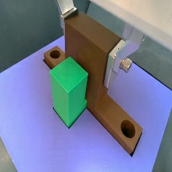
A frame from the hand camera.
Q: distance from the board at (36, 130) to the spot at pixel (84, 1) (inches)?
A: 13.0 in.
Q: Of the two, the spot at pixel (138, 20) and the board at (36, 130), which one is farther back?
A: The board at (36, 130).
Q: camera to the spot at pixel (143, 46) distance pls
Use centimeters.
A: 30.3 cm.
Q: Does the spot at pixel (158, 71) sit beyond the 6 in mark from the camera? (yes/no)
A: Yes.
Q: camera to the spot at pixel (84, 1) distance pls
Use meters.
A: 0.357 m.
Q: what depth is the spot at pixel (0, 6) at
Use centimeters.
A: 21.7 cm.
